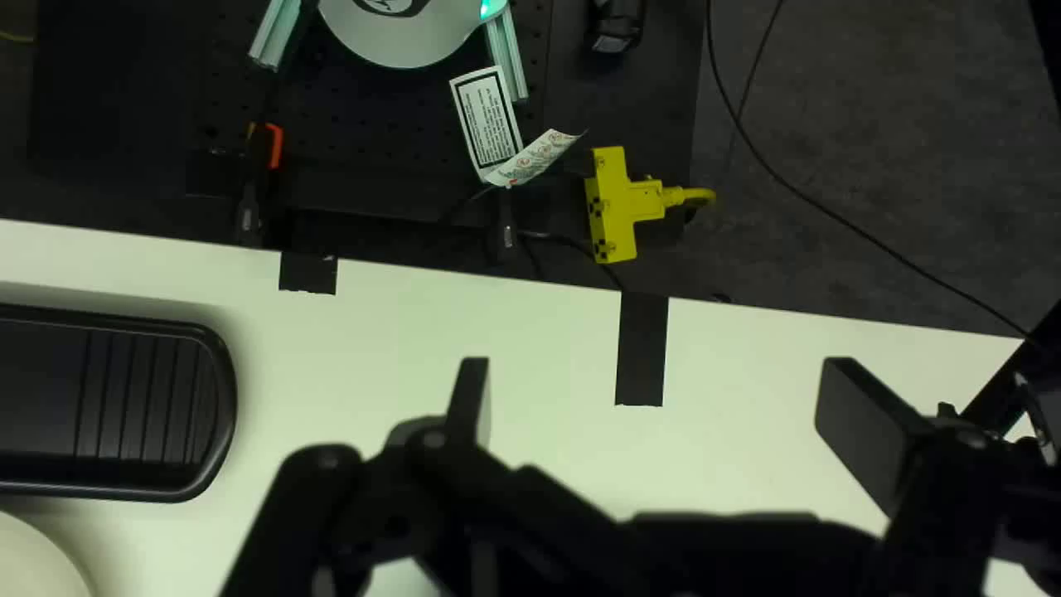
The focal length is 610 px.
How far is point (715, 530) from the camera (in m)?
0.093
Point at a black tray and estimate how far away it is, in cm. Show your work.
Position in the image: (119, 382)
Edge pixels: (110, 498), (120, 317)
Apparent span = √((120 - 110)² + (498 - 317)²) = 181 px
Real span ≈ 14.9 cm
Depth = focal length × real span / apparent span = 610 × 14.9 / 181 = 50.2 cm
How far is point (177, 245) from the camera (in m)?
0.537
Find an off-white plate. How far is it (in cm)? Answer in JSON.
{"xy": [38, 570], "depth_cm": 52.3}
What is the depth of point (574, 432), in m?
0.606
